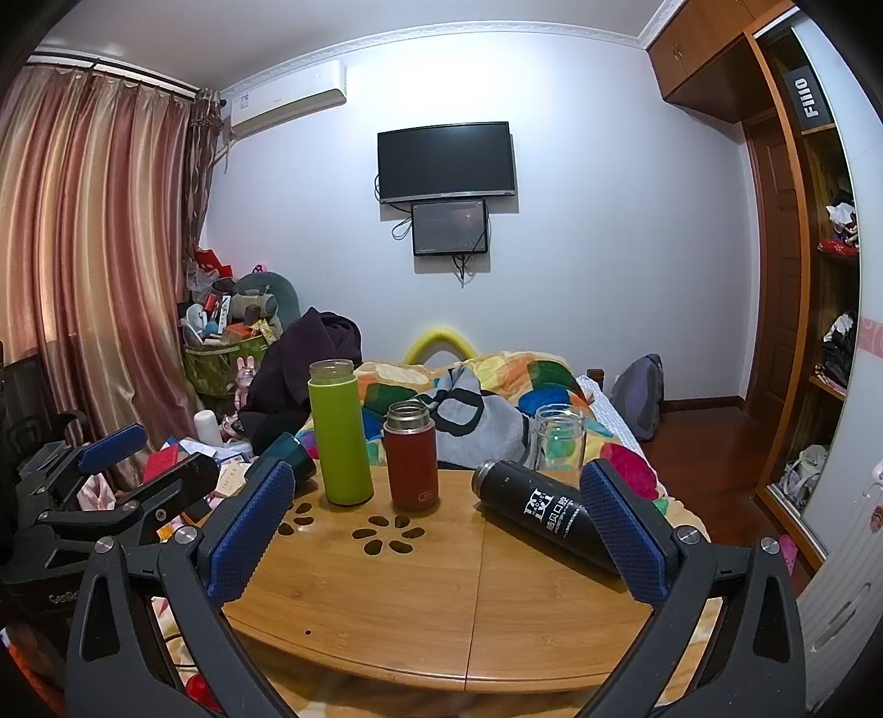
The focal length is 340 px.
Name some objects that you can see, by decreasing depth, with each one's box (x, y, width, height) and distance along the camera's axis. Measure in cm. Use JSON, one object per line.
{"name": "black monitor", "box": [411, 199, 77, 57], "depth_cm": 170.6}
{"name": "gray backpack", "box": [610, 354, 54, 87], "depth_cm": 160.2}
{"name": "black monitor", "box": [378, 122, 137, 81], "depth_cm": 158.1}
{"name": "white air conditioner", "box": [231, 60, 116, 78], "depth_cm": 147.6}
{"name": "pink bunny toy", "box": [235, 356, 21, 55], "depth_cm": 121.3}
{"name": "colorful quilt", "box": [297, 352, 323, 114], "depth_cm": 101.8}
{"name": "gray garment", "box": [417, 365, 112, 104], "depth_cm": 69.2}
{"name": "green bottle", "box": [308, 359, 66, 147], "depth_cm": 38.0}
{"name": "red thermos", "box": [382, 400, 56, 111], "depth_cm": 37.2}
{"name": "black thermos bottle", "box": [472, 461, 146, 114], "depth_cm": 30.1}

